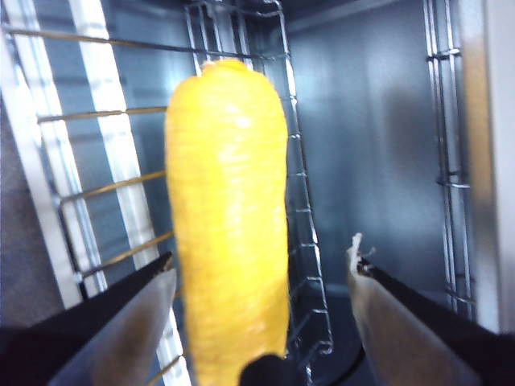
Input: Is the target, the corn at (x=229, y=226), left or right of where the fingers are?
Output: Left, no doubt.
